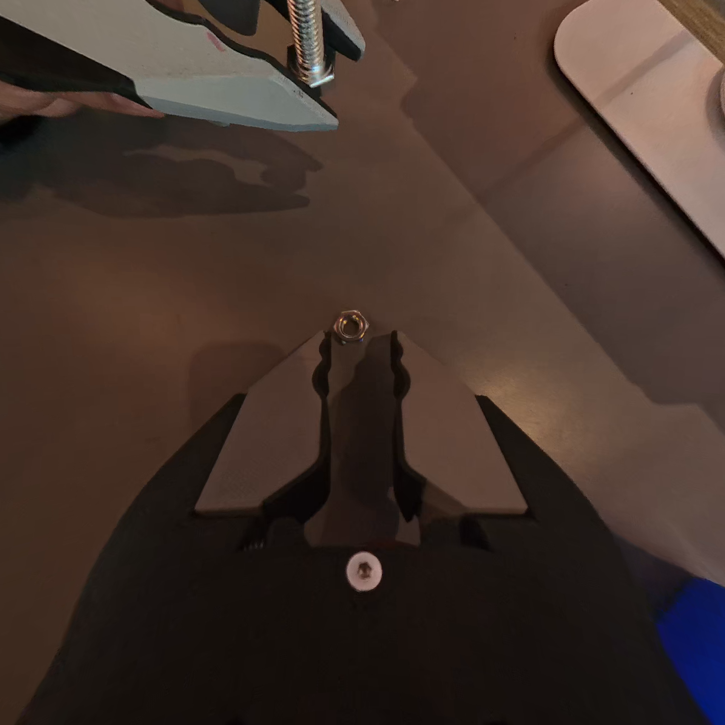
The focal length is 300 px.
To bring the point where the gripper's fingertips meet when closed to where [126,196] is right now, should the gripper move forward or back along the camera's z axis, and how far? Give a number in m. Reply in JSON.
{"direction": "forward", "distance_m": 0.025}

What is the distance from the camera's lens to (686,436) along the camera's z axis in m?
0.145

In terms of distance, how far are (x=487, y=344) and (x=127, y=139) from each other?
9.50 inches

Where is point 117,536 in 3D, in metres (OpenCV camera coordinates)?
(-0.047, 0.033, 0.058)

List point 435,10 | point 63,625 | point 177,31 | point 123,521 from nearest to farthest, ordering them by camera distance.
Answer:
point 123,521
point 177,31
point 63,625
point 435,10

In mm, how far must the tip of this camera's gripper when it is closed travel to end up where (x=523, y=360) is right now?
83

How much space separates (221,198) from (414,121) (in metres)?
0.119

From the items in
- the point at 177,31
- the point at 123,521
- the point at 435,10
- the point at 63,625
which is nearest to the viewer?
the point at 123,521

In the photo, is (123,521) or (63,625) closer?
(123,521)

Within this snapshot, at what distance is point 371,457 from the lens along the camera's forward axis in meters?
0.152

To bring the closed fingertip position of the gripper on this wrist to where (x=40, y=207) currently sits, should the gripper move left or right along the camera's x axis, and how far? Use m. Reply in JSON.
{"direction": "left", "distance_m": 0.190}

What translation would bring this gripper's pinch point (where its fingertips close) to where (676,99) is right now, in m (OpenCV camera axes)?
(0.168, -0.127, 0.010)

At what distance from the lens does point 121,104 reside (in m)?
0.119

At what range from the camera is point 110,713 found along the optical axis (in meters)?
0.037

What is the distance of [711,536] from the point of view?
0.138 m

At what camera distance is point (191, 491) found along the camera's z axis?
6.6 cm

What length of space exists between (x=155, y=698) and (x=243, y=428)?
5.1cm

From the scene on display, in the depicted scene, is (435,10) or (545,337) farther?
(435,10)

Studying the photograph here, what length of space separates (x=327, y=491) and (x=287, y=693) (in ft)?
0.126

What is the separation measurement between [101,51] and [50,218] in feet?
0.453

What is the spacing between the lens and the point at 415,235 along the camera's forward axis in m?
0.165

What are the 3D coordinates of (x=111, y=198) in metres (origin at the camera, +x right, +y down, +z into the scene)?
(-0.147, -0.096, 0.178)

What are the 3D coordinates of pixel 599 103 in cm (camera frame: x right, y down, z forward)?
(12.8, -14.0, 16.5)

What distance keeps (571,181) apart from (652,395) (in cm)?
11.8

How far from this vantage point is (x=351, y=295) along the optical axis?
6.42 inches

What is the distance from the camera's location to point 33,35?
8.7 cm
